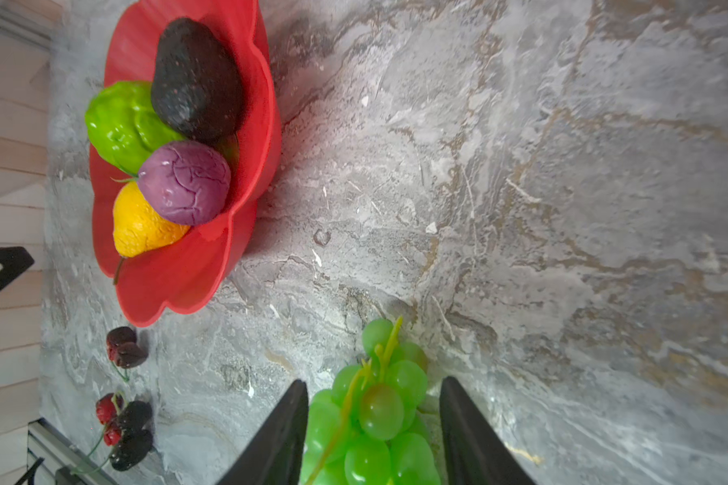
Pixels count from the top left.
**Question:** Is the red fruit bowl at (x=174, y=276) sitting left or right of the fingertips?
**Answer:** left

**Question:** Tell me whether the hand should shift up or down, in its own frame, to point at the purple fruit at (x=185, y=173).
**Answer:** up

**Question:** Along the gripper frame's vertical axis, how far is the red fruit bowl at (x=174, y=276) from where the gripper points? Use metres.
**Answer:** 0.042 down

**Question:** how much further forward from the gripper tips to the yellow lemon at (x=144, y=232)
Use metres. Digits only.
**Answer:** 0.135

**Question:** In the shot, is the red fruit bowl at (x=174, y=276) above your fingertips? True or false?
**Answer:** true

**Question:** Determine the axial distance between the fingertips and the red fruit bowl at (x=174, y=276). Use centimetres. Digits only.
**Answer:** 13.0

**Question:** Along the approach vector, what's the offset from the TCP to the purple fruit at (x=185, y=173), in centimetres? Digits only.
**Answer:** 12.6

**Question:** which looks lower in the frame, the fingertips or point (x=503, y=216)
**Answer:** the fingertips

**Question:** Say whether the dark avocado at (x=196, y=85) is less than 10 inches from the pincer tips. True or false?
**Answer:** true

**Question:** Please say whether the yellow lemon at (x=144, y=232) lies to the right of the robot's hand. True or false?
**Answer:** false

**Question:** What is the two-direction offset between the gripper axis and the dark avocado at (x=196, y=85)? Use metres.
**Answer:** 0.114 left and 0.091 up

